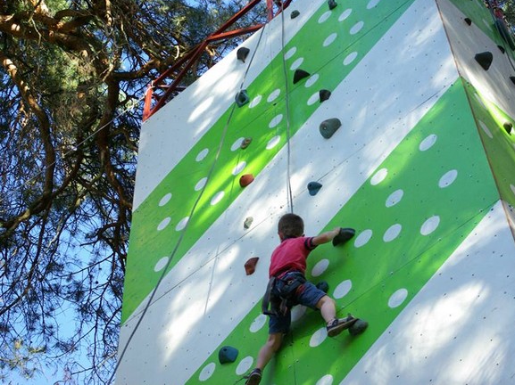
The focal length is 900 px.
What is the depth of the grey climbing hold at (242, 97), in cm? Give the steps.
Edges: (241, 89), (241, 107)
True size ~ 10.1 cm
Size in the image = 107 - 89 = 18 px
Distance from the camera = focal length * true size / size in the image = 900 * 10.1 / 18 = 505.0 cm
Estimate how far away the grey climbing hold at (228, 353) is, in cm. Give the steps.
Edges: (218, 354), (238, 354)
True size ~ 8.9 cm
Size in the image = 238 - 218 = 20 px
Distance from the camera = focal length * true size / size in the image = 900 * 8.9 / 20 = 400.5 cm
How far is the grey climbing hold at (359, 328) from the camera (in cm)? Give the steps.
Edges: (351, 335), (365, 320)
True size ~ 7.7 cm
Size in the image = sqrt((365 - 351)**2 + (335 - 320)**2) = 21 px
Distance from the camera = focal length * true size / size in the image = 900 * 7.7 / 21 = 330.0 cm
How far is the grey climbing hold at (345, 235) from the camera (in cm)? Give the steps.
Edges: (348, 227), (335, 246)
True size ~ 9.7 cm
Size in the image = sqrt((348 - 335)**2 + (246 - 227)**2) = 23 px
Distance from the camera = focal length * true size / size in the image = 900 * 9.7 / 23 = 379.6 cm
